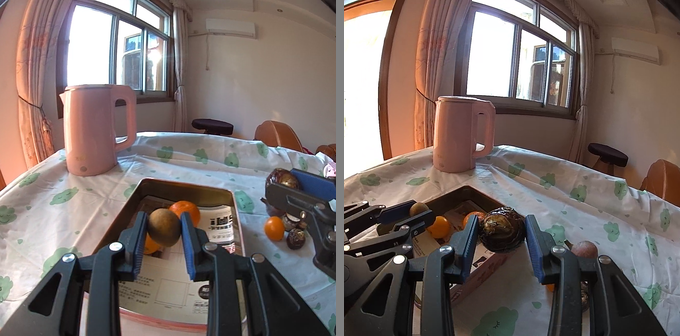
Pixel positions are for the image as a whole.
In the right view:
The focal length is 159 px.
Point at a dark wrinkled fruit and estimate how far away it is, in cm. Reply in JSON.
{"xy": [502, 228], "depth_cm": 10.7}
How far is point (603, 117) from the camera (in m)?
1.91
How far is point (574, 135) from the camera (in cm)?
210.3
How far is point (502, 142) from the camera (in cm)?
148.8
